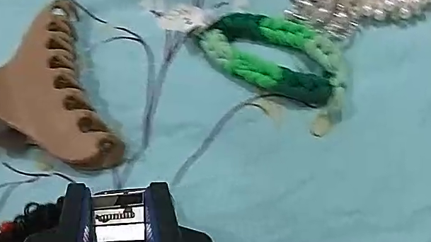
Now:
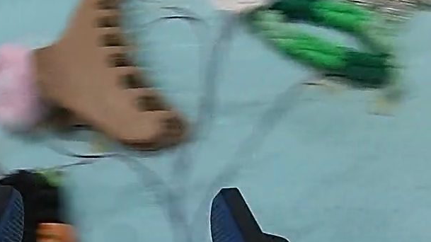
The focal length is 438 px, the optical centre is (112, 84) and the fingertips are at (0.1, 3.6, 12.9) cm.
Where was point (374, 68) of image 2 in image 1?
[315, 88]
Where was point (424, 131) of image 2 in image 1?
[368, 152]
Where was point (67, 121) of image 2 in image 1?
[17, 140]
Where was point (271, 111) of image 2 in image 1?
[209, 132]
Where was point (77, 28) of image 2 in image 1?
[28, 49]
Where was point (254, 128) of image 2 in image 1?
[192, 149]
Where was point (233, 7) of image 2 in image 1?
[178, 27]
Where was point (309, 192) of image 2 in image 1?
[244, 215]
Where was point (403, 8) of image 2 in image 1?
[351, 24]
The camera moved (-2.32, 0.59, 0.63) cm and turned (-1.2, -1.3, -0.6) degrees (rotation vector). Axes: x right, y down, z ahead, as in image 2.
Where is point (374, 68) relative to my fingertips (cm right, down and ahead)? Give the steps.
Same point in image 1: (315, 88)
Lens distortion: too large to triangulate
Estimated depth ≈ 16.6 cm
Right of the camera ≈ 11.4 cm
Down from the camera ≈ -0.7 cm
Offset = (right, down, depth) − fingertips = (11.4, -0.7, 16.6) − (0.1, 3.6, 12.9) = (11.3, -4.3, 3.7) cm
Would closing now pinch that exact spot? no
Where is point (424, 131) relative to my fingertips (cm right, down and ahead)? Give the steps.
Same point in image 1: (368, 152)
Lens distortion: too large to triangulate
Estimated depth ≈ 14.9 cm
Right of the camera ≈ 13.1 cm
Down from the camera ≈ 2.0 cm
Offset = (right, down, depth) − fingertips = (13.1, 2.0, 14.9) − (0.1, 3.6, 12.9) = (13.0, -1.6, 2.0) cm
Would closing now pinch that exact spot? no
